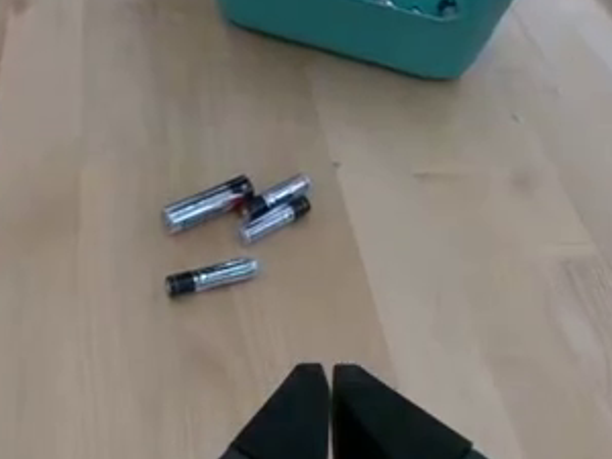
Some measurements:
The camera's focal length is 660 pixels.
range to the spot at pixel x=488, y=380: 30.6 cm
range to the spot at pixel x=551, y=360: 32.1 cm
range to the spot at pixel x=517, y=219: 38.2 cm
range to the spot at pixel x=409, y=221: 36.4 cm
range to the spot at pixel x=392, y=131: 41.4 cm
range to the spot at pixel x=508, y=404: 29.9 cm
